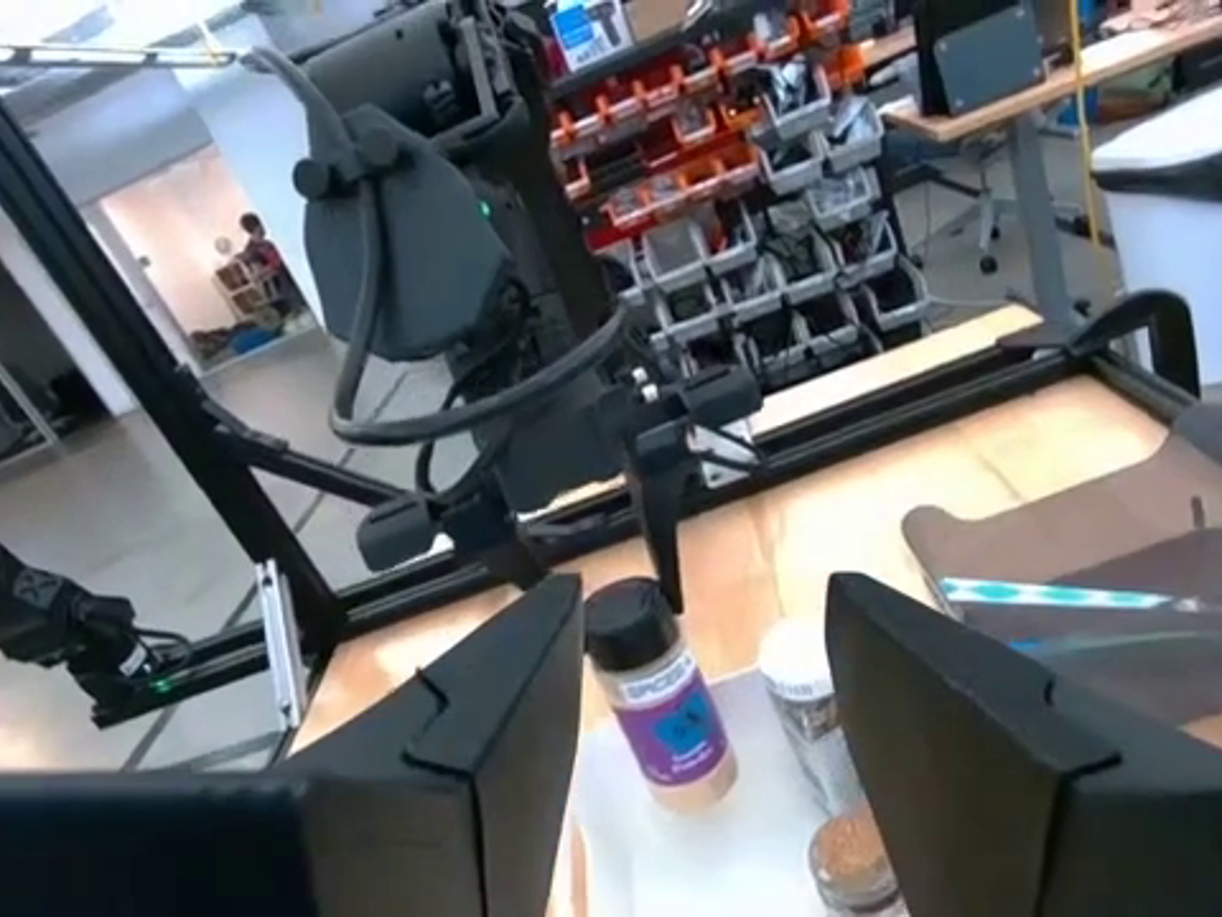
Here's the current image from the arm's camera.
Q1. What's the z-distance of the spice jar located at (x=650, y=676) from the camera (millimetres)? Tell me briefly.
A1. The distance between the lens and the spice jar located at (x=650, y=676) is 364 mm.

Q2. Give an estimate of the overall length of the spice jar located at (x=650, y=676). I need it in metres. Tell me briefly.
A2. The longest measurement of the spice jar located at (x=650, y=676) is around 0.115 m.

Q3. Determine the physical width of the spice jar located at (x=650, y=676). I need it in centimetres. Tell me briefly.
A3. For the spice jar located at (x=650, y=676), the width is 4.4 cm.

